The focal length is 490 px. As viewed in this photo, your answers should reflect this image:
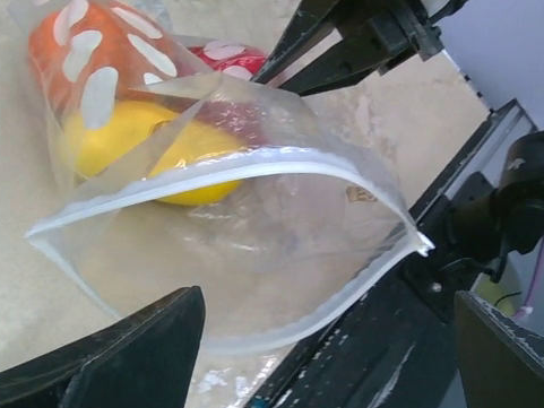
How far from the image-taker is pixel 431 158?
53.1 cm

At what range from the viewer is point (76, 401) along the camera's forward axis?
0.083 meters

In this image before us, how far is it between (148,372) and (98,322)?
0.717 ft

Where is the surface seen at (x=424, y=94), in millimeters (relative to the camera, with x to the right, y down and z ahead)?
(186, -133, 575)

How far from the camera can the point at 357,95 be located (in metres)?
0.511

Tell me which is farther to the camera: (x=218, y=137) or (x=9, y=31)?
(x=9, y=31)

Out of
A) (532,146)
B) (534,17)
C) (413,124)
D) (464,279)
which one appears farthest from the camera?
(534,17)

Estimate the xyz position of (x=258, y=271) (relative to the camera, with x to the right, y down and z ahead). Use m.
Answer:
(-0.009, 0.052, 0.375)

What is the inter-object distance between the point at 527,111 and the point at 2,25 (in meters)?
0.627

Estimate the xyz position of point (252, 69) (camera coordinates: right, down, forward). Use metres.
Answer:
(-0.012, -0.094, 0.353)

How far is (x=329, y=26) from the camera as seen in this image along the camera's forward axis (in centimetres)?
28.2

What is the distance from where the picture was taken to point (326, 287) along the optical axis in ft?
1.302

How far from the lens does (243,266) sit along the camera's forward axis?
0.372 metres

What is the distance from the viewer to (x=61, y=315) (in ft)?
1.002

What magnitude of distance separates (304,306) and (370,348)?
6.5 centimetres

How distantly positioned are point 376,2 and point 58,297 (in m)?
0.248

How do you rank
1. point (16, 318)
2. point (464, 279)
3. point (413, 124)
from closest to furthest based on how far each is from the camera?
point (16, 318) < point (464, 279) < point (413, 124)

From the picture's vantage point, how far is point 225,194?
1.275 feet

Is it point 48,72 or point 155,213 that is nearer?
point 48,72

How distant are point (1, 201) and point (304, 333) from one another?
198mm

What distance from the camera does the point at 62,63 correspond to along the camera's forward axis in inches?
10.99

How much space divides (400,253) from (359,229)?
0.150 metres
